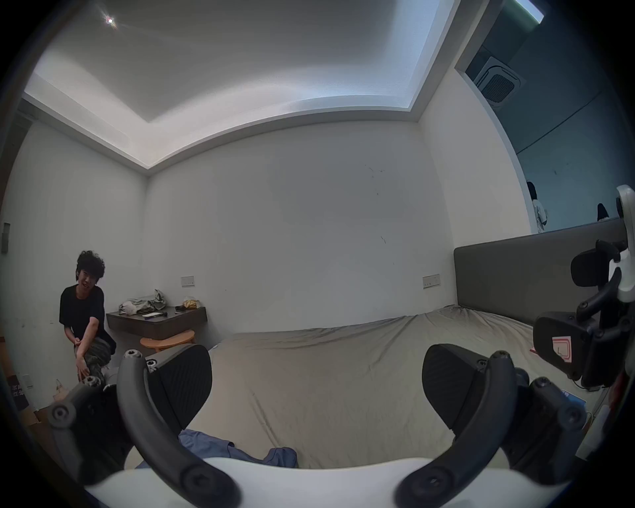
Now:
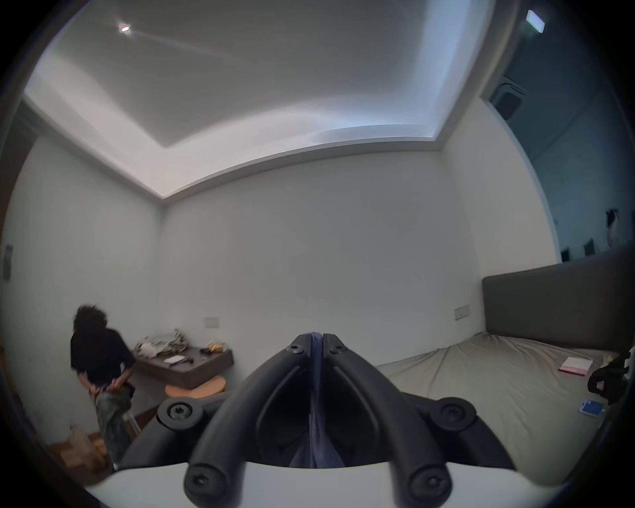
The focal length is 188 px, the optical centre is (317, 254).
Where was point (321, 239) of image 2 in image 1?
[288, 201]
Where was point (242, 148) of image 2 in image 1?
[222, 118]
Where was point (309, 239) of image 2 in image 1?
[277, 200]
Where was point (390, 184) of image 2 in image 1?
[360, 150]
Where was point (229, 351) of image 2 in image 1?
[203, 308]
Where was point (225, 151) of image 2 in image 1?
[205, 121]
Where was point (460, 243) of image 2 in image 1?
[431, 211]
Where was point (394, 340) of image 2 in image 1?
[357, 301]
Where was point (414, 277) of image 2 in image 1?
[380, 240]
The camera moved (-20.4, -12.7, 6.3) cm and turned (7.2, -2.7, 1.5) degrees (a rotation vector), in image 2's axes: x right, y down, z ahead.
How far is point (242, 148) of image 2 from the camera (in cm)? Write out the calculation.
In image 1: (222, 118)
Lens distortion: too large to triangulate
Depth by eye ≈ 165.1 cm
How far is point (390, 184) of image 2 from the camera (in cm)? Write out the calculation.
In image 1: (360, 150)
Lens distortion: too large to triangulate
Depth by eye ≈ 152.3 cm
